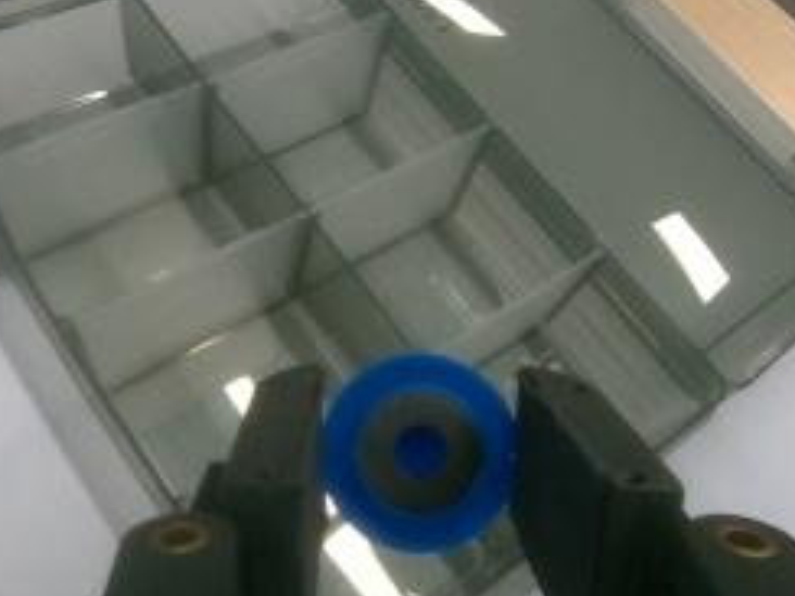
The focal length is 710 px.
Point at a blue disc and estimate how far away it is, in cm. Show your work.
Pixel: (418, 415)
Opposite edges: (418, 353), (418, 552)
Size in pixels = 552 - 353 = 199 px
Physical size: about 2.5 cm
Distance from the camera = focal length * physical size / size in pixels = 710 * 2.5 / 199 = 8.9 cm
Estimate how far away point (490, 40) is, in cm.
26.8
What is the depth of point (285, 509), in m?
0.064
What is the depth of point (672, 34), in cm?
28.3
